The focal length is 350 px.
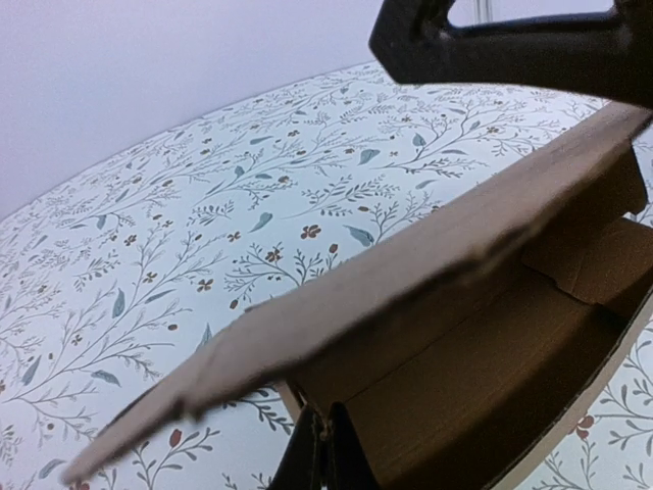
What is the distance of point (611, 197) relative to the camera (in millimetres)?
137

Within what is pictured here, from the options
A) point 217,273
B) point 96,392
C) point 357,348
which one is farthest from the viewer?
point 217,273

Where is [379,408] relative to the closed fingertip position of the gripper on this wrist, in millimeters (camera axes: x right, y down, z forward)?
(29, 36, 74)

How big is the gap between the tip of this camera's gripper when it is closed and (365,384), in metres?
0.092

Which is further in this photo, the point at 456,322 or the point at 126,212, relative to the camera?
the point at 126,212

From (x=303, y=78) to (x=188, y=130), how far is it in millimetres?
241

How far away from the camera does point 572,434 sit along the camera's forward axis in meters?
0.124

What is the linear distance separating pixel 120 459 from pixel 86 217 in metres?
0.349

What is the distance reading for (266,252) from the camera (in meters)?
0.270

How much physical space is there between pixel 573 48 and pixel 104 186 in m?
0.560

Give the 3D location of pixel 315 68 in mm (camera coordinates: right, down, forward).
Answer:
(-14, -328, 615)

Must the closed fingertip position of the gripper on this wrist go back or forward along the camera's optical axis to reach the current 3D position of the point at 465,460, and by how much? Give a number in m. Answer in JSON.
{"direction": "forward", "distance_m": 0.036}

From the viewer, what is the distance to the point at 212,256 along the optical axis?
280mm

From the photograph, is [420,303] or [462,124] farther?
[462,124]

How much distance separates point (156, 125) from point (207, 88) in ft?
0.378

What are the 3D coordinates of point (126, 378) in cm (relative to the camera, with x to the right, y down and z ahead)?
(-13.6, 9.6, 20.2)

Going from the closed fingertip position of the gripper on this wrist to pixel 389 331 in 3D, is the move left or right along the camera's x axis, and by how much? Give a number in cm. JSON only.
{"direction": "right", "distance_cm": 3.4}

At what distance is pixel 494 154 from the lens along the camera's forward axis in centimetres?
31.1

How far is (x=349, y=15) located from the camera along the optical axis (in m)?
0.572

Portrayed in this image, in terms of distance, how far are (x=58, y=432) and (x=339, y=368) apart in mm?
209

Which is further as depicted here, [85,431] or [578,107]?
[578,107]

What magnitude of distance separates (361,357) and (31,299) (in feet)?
1.194

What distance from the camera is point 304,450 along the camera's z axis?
67mm

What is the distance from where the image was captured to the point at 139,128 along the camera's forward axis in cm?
55.4

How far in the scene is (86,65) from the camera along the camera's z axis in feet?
1.477

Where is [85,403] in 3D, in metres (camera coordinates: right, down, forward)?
(-0.169, 0.117, 0.189)

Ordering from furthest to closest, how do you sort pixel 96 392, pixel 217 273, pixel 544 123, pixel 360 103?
pixel 360 103 → pixel 544 123 → pixel 217 273 → pixel 96 392
